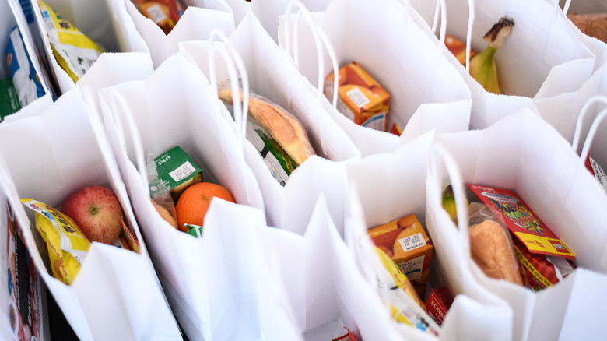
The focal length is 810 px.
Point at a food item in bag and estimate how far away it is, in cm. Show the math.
Pixel: (521, 221)
Opposite edges: (468, 184), (574, 259)
Size in the image = sqrt((574 - 468)^2 + (259 - 184)^2) = 130 px
True size: about 16.4 cm
Depth = focal length * true size / size in the image = 810 * 16.4 / 130 = 102.2 cm
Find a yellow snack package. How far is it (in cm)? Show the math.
Pixel: (405, 299)
Opposite edges: (375, 247), (434, 335)
Size in the image = sqrt((434 - 375)^2 + (335 - 247)^2) = 106 px
True size: about 12.1 cm
Depth = focal length * true size / size in the image = 810 * 12.1 / 106 = 92.5 cm
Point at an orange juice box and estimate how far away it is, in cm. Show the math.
Pixel: (406, 248)
Opposite edges: (390, 222), (425, 293)
Size in the image = sqrt((425 - 390)^2 + (293 - 222)^2) = 79 px
True size: about 10.0 cm
Depth = focal length * true size / size in the image = 810 * 10.0 / 79 = 102.5 cm
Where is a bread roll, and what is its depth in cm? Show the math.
Pixel: (278, 127)
Opposite edges: (224, 89), (315, 154)
Size in the image = sqrt((315 - 224)^2 + (154 - 89)^2) = 112 px
True size: about 14.7 cm
Depth = focal length * true size / size in the image = 810 * 14.7 / 112 = 106.3 cm
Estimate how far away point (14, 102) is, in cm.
128.2
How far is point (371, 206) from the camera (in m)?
1.027
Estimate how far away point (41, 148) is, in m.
1.069
